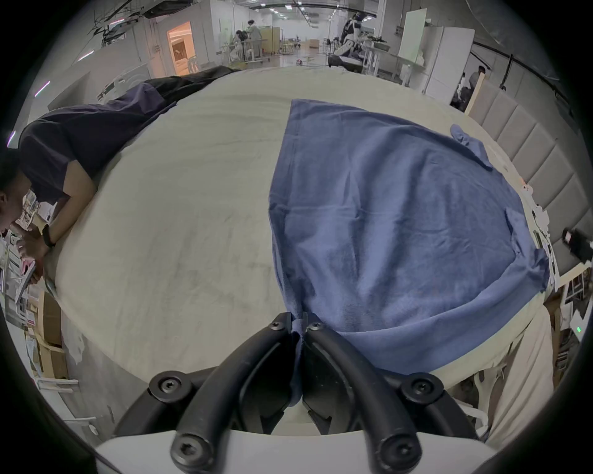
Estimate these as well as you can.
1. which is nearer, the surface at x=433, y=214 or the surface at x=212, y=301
The surface at x=212, y=301
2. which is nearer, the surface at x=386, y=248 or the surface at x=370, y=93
The surface at x=386, y=248
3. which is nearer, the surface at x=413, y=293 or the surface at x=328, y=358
The surface at x=328, y=358
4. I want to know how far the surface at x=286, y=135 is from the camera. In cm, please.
Approximately 24 cm
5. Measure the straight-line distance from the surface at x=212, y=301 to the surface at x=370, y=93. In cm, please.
Approximately 64 cm
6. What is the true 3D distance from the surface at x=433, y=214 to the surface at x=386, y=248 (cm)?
Approximately 10 cm
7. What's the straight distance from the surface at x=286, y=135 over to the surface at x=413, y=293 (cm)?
Approximately 26 cm
